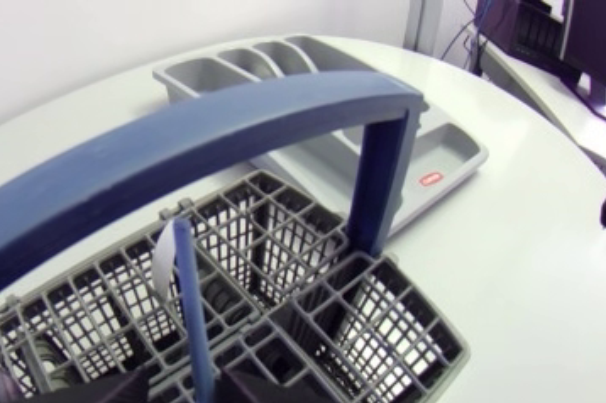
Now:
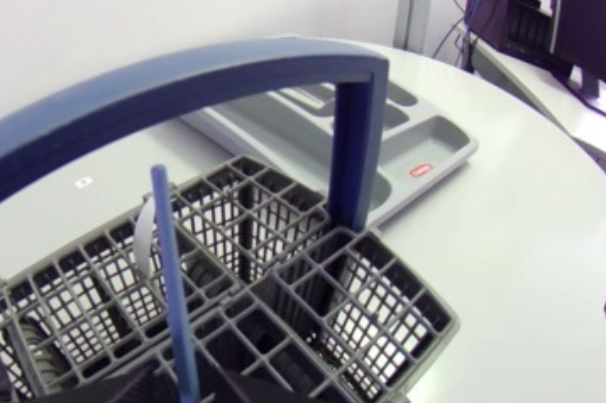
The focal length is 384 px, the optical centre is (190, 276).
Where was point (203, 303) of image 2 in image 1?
[223, 331]
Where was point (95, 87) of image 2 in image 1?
[135, 139]
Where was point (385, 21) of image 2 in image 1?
[395, 21]
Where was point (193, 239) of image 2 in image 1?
[211, 260]
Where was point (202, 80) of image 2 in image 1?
[248, 133]
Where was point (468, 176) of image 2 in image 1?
[477, 186]
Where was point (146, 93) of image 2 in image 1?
[192, 151]
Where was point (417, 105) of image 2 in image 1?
[428, 112]
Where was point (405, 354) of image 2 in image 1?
[417, 384]
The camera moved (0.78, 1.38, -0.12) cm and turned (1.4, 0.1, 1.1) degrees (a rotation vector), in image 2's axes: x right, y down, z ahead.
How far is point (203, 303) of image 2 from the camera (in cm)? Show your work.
Match in image 1: (223, 331)
Lens distortion: small
Corrected for the turn = (223, 331) rotated by (-1.4, -0.1, -1.1) degrees = (224, 340)
Disparity in y = 340 - 303 = 37 px
Pixels from centre = 340 - 276 = 64 px
Depth = (focal length * move down - pixels from centre * move ahead) / disparity = (384 * 1.38 - 64 * (-0.12)) / 37 = (529.92 - (-7.68)) / 37 = 537.6 / 37 = 14.5 cm
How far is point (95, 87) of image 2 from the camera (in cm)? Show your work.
Match in image 1: (135, 139)
Lens distortion: too large to triangulate
Depth by eye: about 6.5 cm
